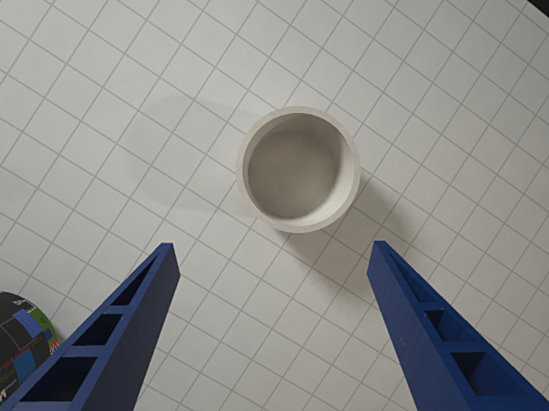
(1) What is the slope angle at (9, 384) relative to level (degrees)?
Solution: 86 deg
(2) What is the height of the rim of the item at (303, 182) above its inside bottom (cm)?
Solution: 3.0 cm
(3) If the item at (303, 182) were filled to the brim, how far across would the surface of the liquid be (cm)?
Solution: 6.1 cm
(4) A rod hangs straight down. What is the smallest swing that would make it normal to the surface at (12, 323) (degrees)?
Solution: 82 deg
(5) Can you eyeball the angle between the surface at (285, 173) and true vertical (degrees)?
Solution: 90 deg
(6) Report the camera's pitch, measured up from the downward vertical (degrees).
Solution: 5 deg
